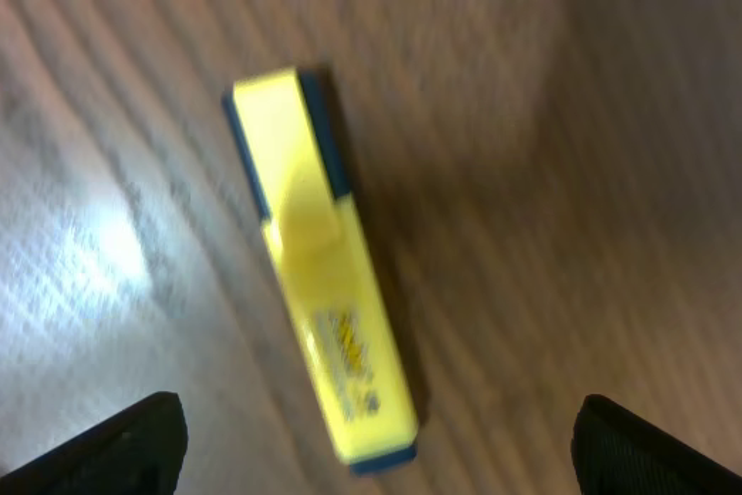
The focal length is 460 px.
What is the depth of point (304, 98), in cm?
11.1
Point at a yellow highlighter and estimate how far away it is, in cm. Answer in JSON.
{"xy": [276, 101], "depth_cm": 11.0}
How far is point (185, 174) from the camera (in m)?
0.13
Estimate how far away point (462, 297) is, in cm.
14.3
